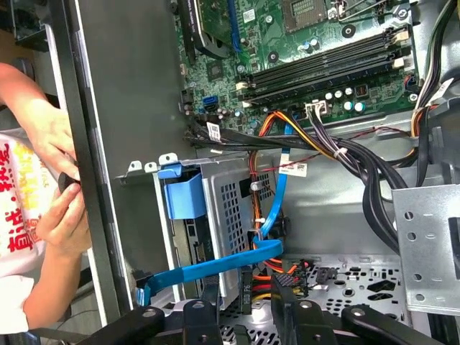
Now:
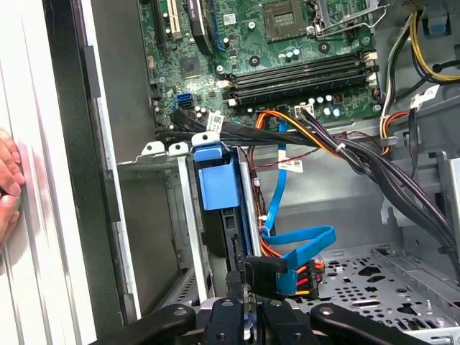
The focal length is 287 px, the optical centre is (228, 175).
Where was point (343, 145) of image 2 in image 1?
[343, 150]
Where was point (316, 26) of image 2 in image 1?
[338, 7]
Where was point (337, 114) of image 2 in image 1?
[359, 109]
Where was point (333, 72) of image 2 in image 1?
[356, 60]
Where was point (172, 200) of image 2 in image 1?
hidden
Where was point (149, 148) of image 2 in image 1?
[133, 166]
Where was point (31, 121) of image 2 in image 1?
hidden
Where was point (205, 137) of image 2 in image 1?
[167, 158]
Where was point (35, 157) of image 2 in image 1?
hidden
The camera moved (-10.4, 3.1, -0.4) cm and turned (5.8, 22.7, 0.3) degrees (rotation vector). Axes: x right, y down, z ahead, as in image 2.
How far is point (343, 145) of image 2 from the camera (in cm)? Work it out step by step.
In image 1: (343, 150)
Lens distortion: small
With the camera's turn undone = (343, 150) rotated by (-5.8, -22.7, -0.3) degrees = (223, 180)
Parallax in x = 223 − 343 = -120 px
Pixels from centre = 223 − 228 = -5 px
Depth = (focal length × move right − pixels from centre × move ahead) ÷ parallax = (287 × (-10.4) − (-5) × (-0.4)) ÷ (-120) = (-2984.8 − 2) ÷ (-120) = -2986.8 ÷ (-120) = 24.9 cm
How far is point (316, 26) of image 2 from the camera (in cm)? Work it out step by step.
In image 1: (338, 7)
Lens distortion: small
With the camera's turn undone = (338, 7) rotated by (-5.8, -22.7, -0.3) degrees = (216, 53)
Parallax in x = 216 − 316 = -100 px
Pixels from centre = 216 − 228 = -12 px
Depth = (focal length × move right − pixels from centre × move ahead) ÷ parallax = (287 × (-10.4) − (-12) × (-0.4)) ÷ (-100) = (-2984.8 − 4.8) ÷ (-100) = -2989.6 ÷ (-100) = 29.9 cm
